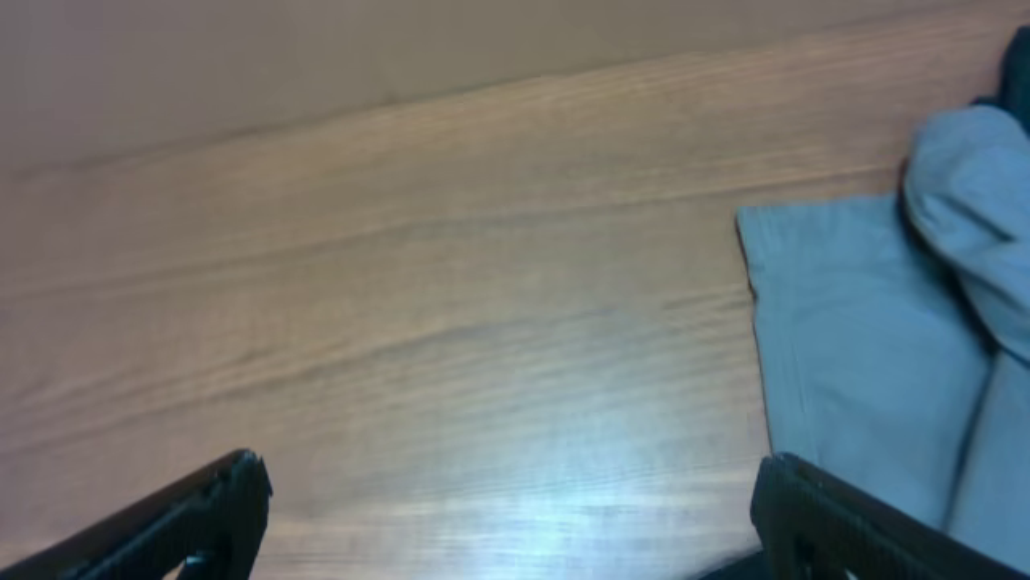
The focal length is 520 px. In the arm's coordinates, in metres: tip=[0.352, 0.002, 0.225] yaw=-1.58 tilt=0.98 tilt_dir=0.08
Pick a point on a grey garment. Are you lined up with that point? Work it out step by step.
Grey garment: at (968, 179)
Going straight down, the gripper lands at: (565, 563)
Gap right in the image ≈ 0.246 m
Gap up in the image ≈ 0.193 m
Image right, in the arm's axes = (cos(yaw), sin(yaw)) = (cos(-1.58), sin(-1.58)) = (-0.009, -1.000)
Image up, in the arm's axes = (-sin(yaw), cos(yaw)) = (1.000, -0.009)
Move = gap right × image right + gap up × image up = 0.246 × (-0.009, -1.000) + 0.193 × (1.000, -0.009) = (0.191, -0.248) m
Target = tip + move = (0.352, 0.002) + (0.191, -0.248) = (0.543, -0.246) m
Length of the move = √(0.191² + (-0.248)²) = 0.313 m
Lined up (within 0.02 m)? 0.313 ≥ 0.02, so no
